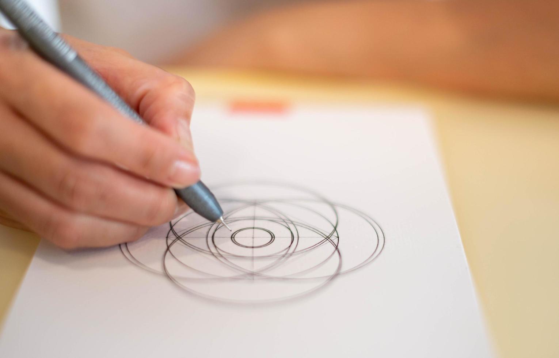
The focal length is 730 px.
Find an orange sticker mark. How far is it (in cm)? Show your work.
Pixel: (258, 107)
Opposite edges: (229, 106), (287, 107)
Size in the image = √((287 − 229)² + (107 − 106)²) = 58 px
Physical size ≈ 2.6 cm
Distance = focal length × physical size / size in the image = 730 × 2.6 / 58 = 32.7 cm
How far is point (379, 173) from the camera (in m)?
0.274
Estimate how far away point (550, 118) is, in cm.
31.5
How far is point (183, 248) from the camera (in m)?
0.238
